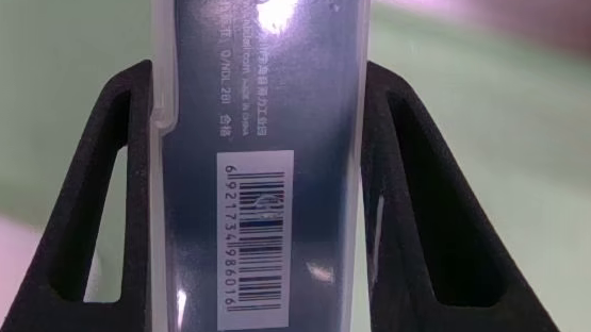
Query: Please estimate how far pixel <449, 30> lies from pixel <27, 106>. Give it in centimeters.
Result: About 15.6 cm
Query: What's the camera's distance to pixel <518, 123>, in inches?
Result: About 10.1 in
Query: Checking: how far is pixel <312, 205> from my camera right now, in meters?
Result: About 0.114 m
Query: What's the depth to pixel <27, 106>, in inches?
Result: About 9.6 in
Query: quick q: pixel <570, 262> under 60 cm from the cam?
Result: Yes
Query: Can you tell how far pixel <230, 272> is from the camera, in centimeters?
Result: About 11.4 cm
